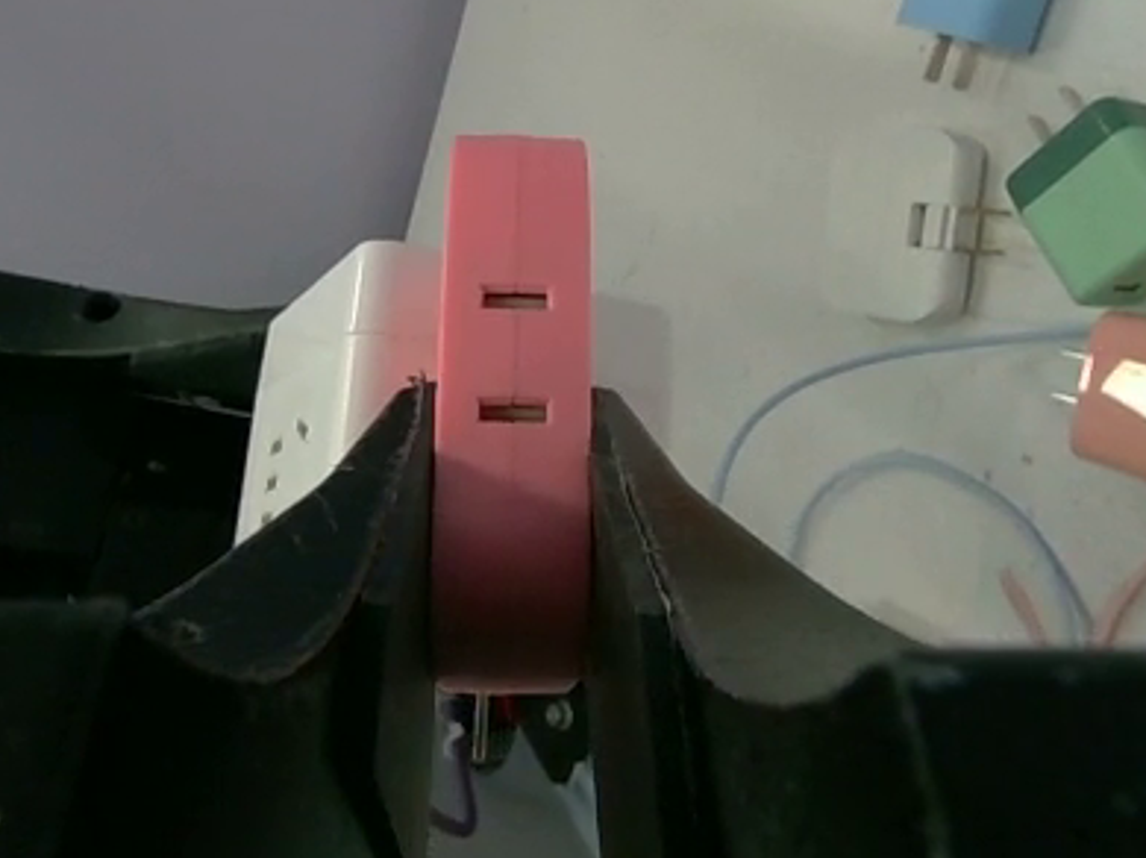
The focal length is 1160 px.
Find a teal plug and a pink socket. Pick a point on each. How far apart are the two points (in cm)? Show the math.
Teal plug: at (1112, 195), depth ≈ 30.5 cm
Pink socket: at (512, 539), depth ≈ 11.0 cm
Gap across the image ≈ 16.3 cm
Depth gap = 30.5 - 11.0 = 19.5 cm
Total distance = √(gap across the image² + depth gap²) = √(16.3² + 19.5²) = 25.4 cm
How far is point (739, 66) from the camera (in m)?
0.489
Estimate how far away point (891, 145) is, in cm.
38.9
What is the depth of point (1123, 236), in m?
0.302
